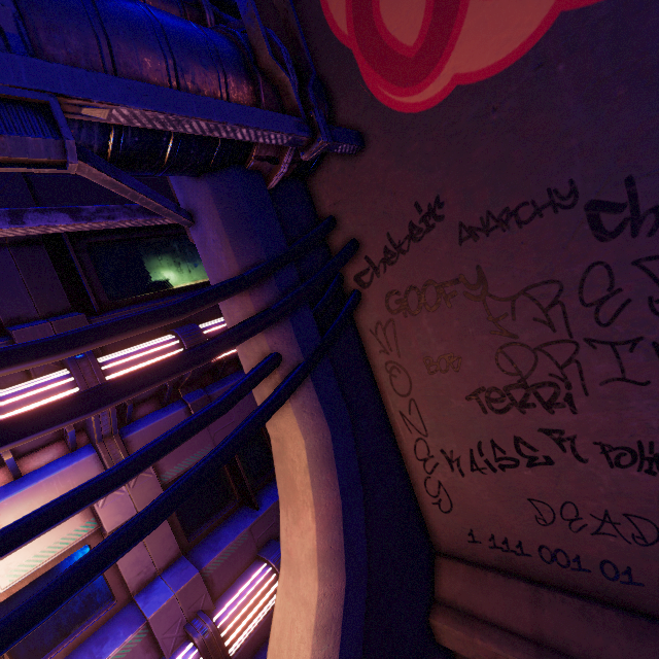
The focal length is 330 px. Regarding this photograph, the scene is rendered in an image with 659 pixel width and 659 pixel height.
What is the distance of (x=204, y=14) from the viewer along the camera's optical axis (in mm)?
3857

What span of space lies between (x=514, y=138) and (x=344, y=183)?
6.72 feet

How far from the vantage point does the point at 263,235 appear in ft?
12.4

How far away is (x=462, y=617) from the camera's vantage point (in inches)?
194

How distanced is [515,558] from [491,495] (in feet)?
3.26

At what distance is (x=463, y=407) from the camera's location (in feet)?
14.4

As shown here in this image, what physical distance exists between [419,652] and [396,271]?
5.54 m

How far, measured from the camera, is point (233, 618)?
5547 mm

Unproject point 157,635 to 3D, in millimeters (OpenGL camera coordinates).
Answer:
(-2652, -4710, -5066)

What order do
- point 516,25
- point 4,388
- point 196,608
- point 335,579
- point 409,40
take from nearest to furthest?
point 516,25, point 409,40, point 335,579, point 4,388, point 196,608

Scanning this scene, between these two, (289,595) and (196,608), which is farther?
(196,608)

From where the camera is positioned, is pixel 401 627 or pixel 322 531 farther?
pixel 401 627

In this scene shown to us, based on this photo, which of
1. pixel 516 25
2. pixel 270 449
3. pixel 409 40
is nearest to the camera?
pixel 516 25

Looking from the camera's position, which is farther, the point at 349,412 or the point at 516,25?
the point at 349,412

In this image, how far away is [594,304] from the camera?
319 cm

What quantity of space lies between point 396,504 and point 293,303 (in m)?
3.60

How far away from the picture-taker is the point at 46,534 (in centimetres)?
450

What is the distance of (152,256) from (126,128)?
183 inches

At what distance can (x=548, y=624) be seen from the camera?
4.30m

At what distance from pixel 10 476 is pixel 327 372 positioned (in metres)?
4.78

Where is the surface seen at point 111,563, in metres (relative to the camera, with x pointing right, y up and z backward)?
(-1.51, -1.62, -2.28)

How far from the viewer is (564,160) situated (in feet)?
9.84

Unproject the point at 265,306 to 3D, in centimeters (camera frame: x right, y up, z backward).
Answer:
(-74, 27, -381)
